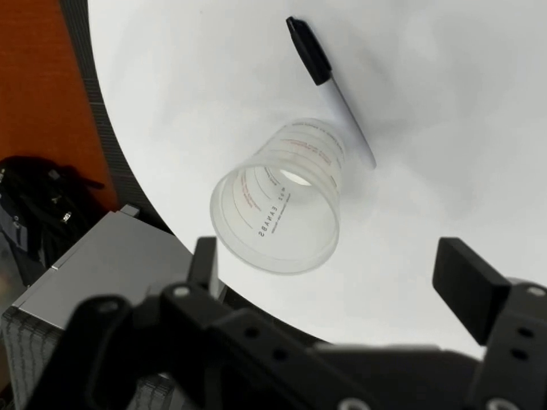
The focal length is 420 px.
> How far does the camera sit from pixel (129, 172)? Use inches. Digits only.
55.7
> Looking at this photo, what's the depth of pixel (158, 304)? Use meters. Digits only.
0.113
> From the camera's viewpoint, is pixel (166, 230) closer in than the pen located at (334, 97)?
no
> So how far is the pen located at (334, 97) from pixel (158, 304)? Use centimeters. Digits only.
26.6
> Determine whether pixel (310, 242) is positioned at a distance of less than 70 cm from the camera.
yes
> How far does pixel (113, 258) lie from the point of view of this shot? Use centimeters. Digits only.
128.8
